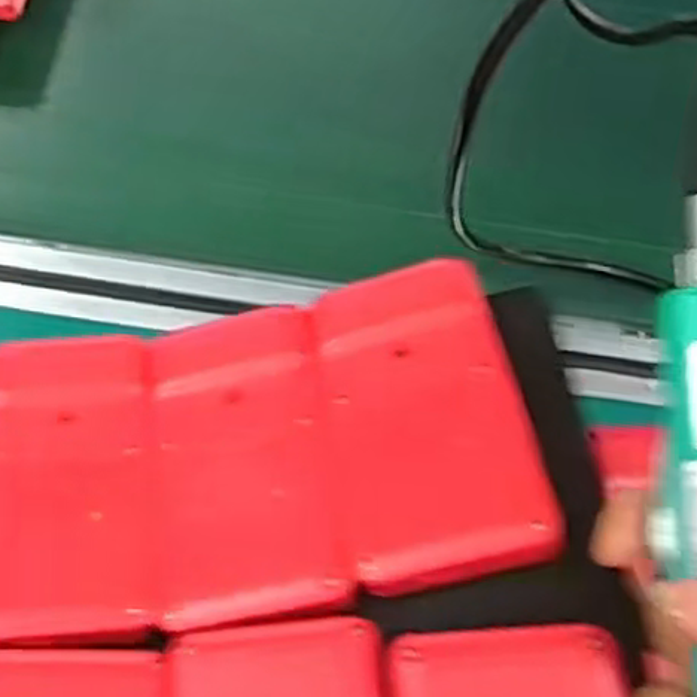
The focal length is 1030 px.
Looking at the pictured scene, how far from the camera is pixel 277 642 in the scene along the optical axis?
30.6 centimetres

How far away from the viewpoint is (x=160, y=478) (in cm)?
34.5

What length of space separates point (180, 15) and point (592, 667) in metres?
0.498

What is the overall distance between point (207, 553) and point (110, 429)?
60 mm

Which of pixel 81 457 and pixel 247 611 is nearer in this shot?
pixel 247 611

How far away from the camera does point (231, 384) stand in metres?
0.363

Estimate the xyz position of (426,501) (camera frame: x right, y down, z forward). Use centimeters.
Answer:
(2.3, 4.7, 32.4)

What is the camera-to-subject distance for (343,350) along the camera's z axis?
1.195 feet

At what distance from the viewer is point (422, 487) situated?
32.7 centimetres

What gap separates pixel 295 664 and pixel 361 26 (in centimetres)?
47.5

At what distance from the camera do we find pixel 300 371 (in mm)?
362

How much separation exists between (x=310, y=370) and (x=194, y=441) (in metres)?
0.048

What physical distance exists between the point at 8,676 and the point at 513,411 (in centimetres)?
17.4

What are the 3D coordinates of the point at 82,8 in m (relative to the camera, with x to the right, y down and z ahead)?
(-0.167, -0.214, 0.622)

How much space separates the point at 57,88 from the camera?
58.7 cm

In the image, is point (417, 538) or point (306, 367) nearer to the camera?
point (417, 538)

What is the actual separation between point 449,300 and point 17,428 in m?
0.160

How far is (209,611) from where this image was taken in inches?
12.48

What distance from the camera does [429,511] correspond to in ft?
1.054

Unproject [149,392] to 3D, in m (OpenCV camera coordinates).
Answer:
(-0.072, 0.016, 0.368)
